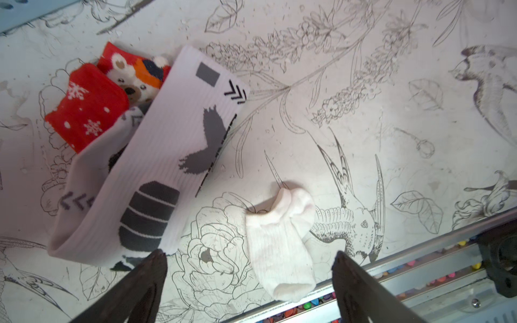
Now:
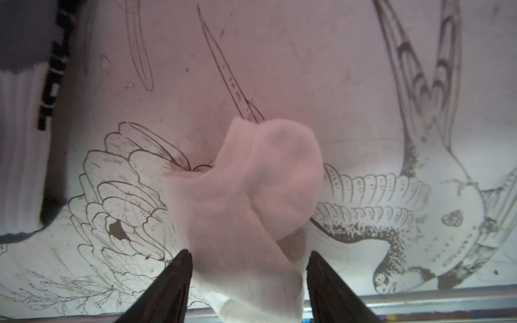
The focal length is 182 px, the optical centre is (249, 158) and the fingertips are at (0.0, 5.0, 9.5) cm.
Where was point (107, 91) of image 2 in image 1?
[220, 178]
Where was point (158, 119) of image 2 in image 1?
[243, 190]
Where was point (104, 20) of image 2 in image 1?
[227, 153]
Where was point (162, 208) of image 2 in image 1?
[238, 236]
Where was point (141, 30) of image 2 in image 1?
[241, 156]
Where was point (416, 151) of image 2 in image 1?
[344, 197]
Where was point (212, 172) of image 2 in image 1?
[272, 212]
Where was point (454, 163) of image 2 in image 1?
[357, 201]
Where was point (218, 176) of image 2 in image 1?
[275, 213]
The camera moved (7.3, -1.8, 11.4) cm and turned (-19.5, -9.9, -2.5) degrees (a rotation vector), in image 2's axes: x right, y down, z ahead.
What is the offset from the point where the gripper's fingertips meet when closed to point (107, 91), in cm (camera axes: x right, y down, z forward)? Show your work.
Same point in image 1: (220, 178)
Lens distortion: small
Corrected for the turn = (220, 178) rotated by (19.5, 9.9, 2.5) degrees = (252, 115)
Disparity in x = 252 - 107 = 145 px
Pixels from centre = 252 - 249 = 3 px
Depth = (focal length × move right - pixels from centre × move ahead) / disparity = (182 × 7.3 - 3 × 11.4) / 145 = (1328.6 - 34.2) / 145 = 1294.4 / 145 = 8.9 cm
Right of the camera ≈ -6.9 cm
Down from the camera ≈ -3.1 cm
From the fingertips = (right, down, depth) - fingertips = (-6.9, -3.1, 8.9) - (0.0, 5.0, 9.5) = (-6.9, -8.1, -0.6) cm
If I closed now, would that point be between the fingertips? no
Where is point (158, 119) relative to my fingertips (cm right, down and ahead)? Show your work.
Same point in image 1: (243, 190)
Lens distortion: small
Corrected for the turn = (243, 190) rotated by (19.5, 9.9, 2.5) degrees = (275, 128)
Disparity in x = 275 - 158 = 117 px
Pixels from centre = 275 - 249 = 26 px
Depth = (focal length × move right - pixels from centre × move ahead) / disparity = (182 × 7.3 - 26 × 11.4) / 117 = (1328.6 - 296.4) / 117 = 1032.2 / 117 = 8.8 cm
Right of the camera = (x - centre x) × depth / focal length = (158 - 249) × 8.8 / 182 = -4.4 cm
Down from the camera = (y - centre y) × depth / focal length = (119 - 158) × 8.8 / 182 = -1.9 cm
From the fingertips = (right, down, depth) - fingertips = (-4.4, -1.9, 8.8) - (0.0, 5.0, 9.5) = (-4.4, -6.9, -0.7) cm
If I closed now, would that point be between the fingertips? no
